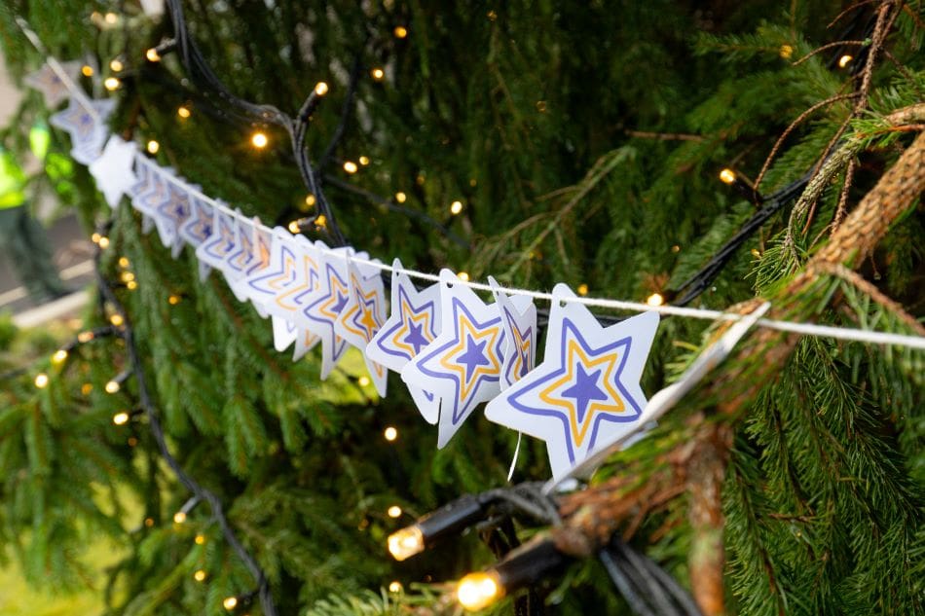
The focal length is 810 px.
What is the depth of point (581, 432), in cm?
42.1
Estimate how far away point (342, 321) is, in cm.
55.1
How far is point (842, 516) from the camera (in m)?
0.429
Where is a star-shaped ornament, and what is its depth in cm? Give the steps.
Location: (580, 383)
Edges: (543, 438), (643, 313)
Size in the image = sqrt((643 - 543)^2 + (438 - 313)^2) = 160 px
Actual size: about 8.3 cm
Distance = focal length * actual size / size in the image = 810 * 8.3 / 160 = 42.0 cm
